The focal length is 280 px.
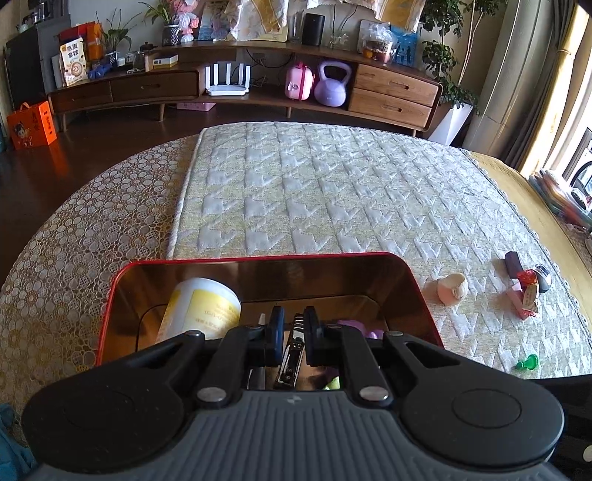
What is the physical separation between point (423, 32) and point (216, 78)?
51.64 inches

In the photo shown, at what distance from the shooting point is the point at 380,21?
1.16 metres

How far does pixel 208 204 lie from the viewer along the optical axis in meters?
0.27

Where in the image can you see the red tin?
(259,259)

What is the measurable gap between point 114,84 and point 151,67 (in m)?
0.26

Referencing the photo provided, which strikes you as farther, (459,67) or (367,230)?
(459,67)

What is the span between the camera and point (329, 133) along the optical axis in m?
0.40

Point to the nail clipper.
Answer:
(292, 352)

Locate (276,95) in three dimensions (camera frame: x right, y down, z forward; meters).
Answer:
(-0.094, -0.875, 1.432)

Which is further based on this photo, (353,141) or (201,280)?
(353,141)

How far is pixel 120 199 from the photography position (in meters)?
0.27

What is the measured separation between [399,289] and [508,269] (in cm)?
21.3

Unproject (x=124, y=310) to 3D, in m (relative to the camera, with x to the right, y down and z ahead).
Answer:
(-0.102, 0.038, 0.141)

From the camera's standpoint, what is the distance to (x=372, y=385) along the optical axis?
0.204ft

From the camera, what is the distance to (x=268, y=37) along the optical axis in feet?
4.13

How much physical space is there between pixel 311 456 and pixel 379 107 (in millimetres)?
1632

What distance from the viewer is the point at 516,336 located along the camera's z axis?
0.21 metres

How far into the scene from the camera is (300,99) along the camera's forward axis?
54.35 inches

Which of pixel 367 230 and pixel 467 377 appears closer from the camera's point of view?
pixel 467 377
